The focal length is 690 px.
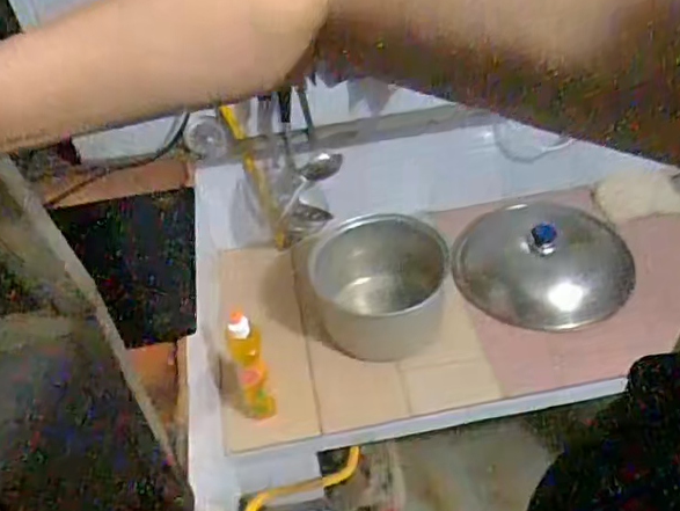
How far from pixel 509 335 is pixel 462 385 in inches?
5.10

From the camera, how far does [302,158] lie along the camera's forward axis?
117.3 cm

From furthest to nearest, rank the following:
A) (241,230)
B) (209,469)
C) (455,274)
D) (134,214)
(241,230) → (455,274) → (209,469) → (134,214)

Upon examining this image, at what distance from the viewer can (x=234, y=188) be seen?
1.266 metres

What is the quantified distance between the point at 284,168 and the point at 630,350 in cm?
65.6

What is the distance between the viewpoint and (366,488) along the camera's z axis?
1317 mm

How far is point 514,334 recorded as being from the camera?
3.874 feet

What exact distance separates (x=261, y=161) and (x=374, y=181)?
0.692 feet

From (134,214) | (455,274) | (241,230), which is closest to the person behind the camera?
(134,214)

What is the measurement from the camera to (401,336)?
1185 mm

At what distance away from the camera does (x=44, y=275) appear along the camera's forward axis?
0.508 m

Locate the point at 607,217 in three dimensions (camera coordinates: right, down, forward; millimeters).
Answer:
(479, -68, 1230)

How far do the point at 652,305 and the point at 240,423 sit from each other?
713 millimetres

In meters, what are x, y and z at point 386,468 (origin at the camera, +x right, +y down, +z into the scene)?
(0.094, 0.431, 1.397)

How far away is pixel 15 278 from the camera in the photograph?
504mm

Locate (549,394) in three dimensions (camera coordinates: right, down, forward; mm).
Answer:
(339, 225, 1114)

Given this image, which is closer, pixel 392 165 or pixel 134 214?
pixel 134 214

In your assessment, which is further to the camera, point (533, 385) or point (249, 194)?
point (249, 194)

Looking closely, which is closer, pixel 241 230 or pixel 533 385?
pixel 533 385

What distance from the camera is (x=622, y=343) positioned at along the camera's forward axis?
1137mm

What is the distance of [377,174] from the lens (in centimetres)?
124.6

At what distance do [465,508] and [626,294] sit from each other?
746 mm

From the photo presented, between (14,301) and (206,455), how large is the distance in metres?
0.635
